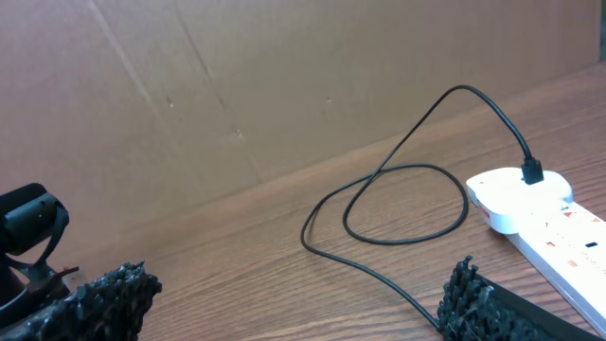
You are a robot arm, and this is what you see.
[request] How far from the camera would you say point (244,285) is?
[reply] Around 15.5 inches.
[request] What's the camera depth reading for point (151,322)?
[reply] About 16.0 inches.
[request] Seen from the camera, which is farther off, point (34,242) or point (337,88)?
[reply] It's point (337,88).
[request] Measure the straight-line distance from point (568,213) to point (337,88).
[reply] Roughly 15.8 inches in a straight line.
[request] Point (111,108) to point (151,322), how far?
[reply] They're about 16.9 inches apart.
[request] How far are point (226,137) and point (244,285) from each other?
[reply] Close to 12.9 inches.
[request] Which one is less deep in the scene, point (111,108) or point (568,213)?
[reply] It looks like point (568,213) is nearer.
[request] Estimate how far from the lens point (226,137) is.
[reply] Roughly 24.8 inches from the viewpoint.
